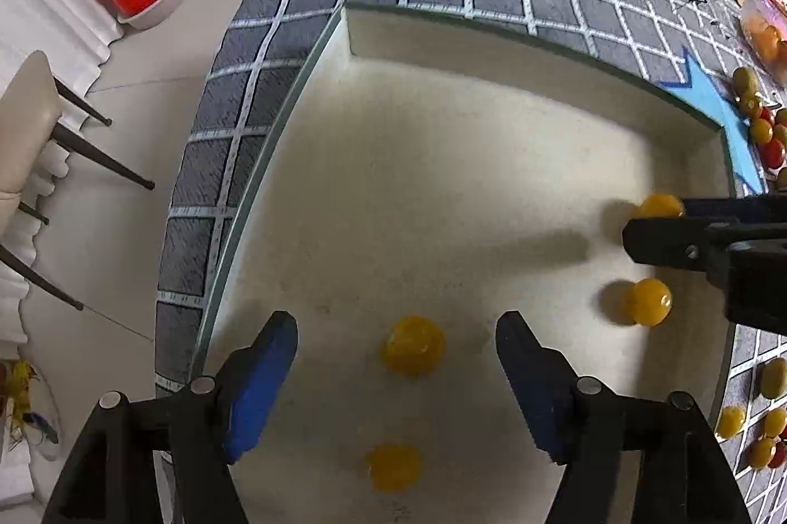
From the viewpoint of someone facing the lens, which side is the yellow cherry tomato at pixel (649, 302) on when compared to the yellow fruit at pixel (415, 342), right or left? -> left
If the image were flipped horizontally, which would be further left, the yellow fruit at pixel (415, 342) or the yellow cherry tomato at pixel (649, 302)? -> the yellow cherry tomato
